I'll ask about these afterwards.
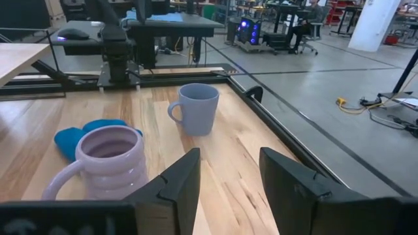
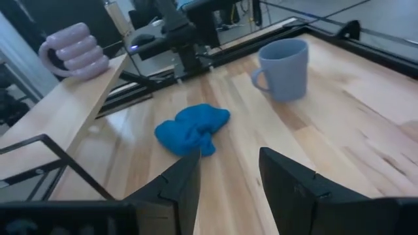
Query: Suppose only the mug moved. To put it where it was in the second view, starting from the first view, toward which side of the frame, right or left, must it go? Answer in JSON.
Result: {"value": "right"}
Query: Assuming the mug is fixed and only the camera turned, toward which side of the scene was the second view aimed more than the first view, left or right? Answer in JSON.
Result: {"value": "left"}
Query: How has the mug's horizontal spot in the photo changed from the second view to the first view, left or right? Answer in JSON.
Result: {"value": "left"}
